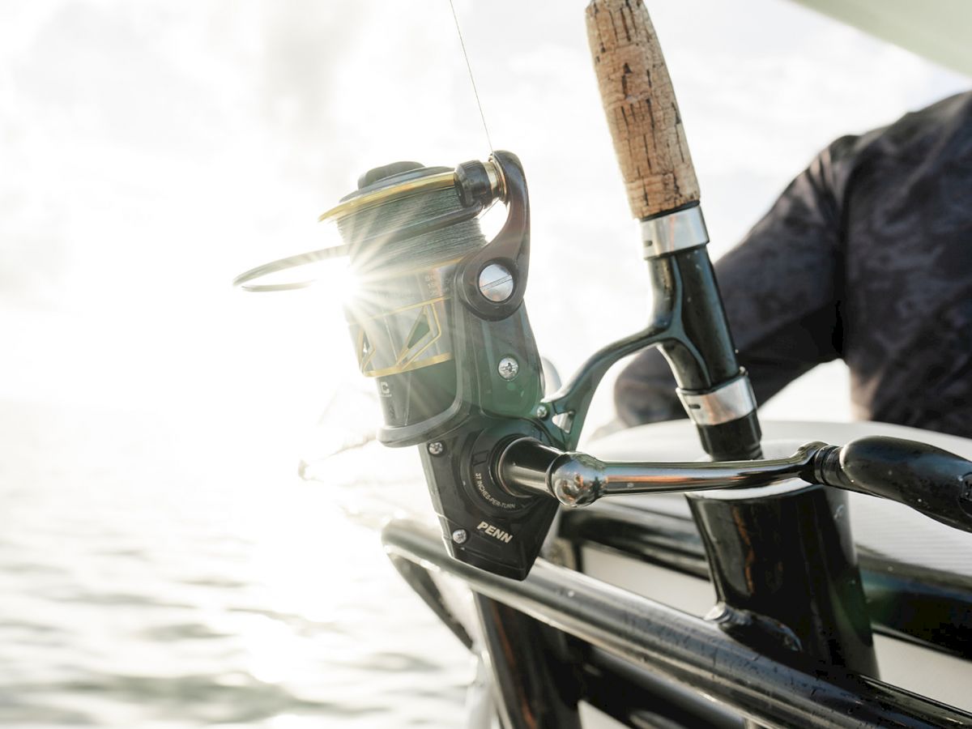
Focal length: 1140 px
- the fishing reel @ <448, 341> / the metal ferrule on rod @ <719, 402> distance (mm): 105
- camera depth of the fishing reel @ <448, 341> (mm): 388
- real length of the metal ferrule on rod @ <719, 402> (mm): 26
